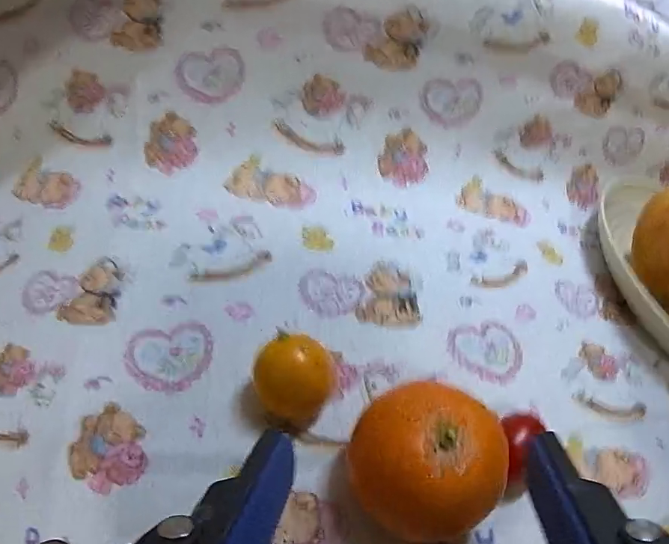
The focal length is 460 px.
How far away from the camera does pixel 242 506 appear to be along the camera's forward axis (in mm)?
80

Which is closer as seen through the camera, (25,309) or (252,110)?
(25,309)

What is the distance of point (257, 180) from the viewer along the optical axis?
246 millimetres

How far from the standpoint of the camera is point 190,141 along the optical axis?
9.42 inches

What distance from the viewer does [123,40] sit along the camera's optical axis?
0.20 meters

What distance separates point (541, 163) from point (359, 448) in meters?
0.23

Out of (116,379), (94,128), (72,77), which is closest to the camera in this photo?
(116,379)

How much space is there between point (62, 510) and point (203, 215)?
15.2cm

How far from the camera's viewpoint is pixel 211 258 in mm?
206

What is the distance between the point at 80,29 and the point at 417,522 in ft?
0.85

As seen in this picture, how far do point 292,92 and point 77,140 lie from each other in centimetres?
12.5

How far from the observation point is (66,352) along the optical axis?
0.16 metres

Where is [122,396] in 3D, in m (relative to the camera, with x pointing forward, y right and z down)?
(0.153, -0.080, 0.043)

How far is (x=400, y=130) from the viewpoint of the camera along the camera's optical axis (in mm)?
254

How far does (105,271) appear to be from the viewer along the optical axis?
0.19 m

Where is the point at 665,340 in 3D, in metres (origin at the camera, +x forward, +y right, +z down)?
(0.186, 0.165, 0.031)

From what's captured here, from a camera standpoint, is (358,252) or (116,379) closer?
(116,379)

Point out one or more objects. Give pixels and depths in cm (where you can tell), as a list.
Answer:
- red fruit (521, 431)
- large orange (427, 462): 11.2 cm
- small yellow-orange fruit (292, 376): 14.4 cm
